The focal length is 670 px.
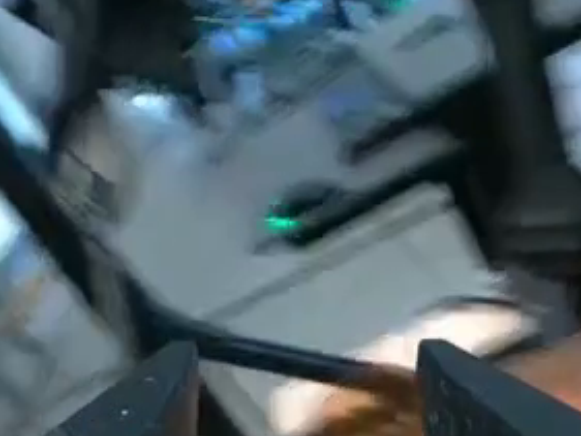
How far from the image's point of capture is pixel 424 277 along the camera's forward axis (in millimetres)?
2386

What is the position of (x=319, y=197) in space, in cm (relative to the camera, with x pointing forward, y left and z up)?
(103.6, -4.3, 3.1)

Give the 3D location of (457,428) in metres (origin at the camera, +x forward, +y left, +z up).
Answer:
(0.090, -0.022, -0.028)

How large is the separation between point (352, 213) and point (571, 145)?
1.585 ft

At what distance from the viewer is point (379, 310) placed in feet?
7.715

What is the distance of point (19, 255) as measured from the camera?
308.5cm

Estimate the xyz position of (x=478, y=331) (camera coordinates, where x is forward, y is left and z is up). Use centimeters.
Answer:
(70.4, -19.5, -11.9)

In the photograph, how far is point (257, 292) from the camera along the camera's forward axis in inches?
114.55

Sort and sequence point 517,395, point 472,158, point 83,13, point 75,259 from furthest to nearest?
point 472,158 > point 75,259 > point 83,13 > point 517,395

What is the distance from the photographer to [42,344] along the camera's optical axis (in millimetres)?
3594

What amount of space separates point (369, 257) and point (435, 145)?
173.3cm

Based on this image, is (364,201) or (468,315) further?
(364,201)

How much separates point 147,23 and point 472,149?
0.739 m

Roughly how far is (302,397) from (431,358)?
23.98 inches

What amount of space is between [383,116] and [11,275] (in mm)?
2559

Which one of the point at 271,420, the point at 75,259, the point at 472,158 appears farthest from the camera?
the point at 472,158

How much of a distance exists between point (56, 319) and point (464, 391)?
3.875 m

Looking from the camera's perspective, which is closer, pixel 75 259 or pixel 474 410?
pixel 474 410

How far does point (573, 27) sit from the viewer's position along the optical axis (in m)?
0.933

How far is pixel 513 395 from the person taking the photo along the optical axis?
0.276ft

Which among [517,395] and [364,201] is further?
[364,201]

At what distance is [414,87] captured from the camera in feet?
3.290

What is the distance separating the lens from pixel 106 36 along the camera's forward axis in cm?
30.4
